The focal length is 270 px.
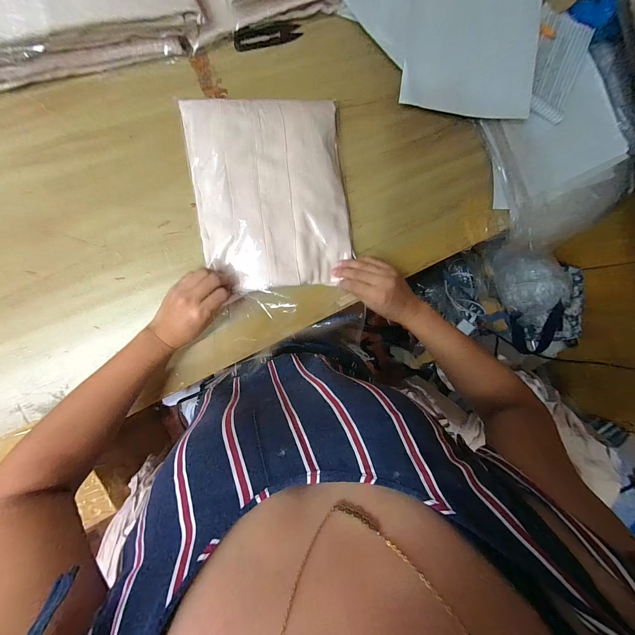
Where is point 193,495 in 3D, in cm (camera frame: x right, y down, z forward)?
(-7.8, 11.2, 17.2)

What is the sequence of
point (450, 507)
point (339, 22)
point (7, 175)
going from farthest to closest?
point (339, 22) > point (7, 175) > point (450, 507)

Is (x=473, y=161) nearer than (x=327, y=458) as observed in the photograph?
No

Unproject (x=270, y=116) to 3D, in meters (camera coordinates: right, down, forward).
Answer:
(-0.063, -0.268, 0.364)

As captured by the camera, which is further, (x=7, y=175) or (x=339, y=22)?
(x=339, y=22)

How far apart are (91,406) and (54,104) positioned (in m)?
0.38

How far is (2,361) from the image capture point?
0.34 m

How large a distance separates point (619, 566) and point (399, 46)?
1.915ft

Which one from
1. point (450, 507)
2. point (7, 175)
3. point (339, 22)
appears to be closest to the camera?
point (450, 507)

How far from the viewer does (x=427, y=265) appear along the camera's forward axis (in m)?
0.44

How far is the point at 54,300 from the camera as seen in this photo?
13.66 inches

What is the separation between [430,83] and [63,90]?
0.50m

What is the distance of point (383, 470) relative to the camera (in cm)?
18.2

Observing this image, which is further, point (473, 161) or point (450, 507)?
point (473, 161)

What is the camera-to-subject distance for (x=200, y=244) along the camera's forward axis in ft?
1.23

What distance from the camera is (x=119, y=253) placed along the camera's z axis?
361 mm

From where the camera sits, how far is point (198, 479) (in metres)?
0.18

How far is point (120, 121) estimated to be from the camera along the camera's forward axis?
35.7cm

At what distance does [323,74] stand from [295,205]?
22.7 centimetres

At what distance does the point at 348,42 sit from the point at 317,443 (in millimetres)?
549

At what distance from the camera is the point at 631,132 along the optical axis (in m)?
0.48

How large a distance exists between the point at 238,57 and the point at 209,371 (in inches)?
17.54

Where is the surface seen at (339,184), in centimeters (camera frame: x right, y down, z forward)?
(3.2, -19.0, 39.1)
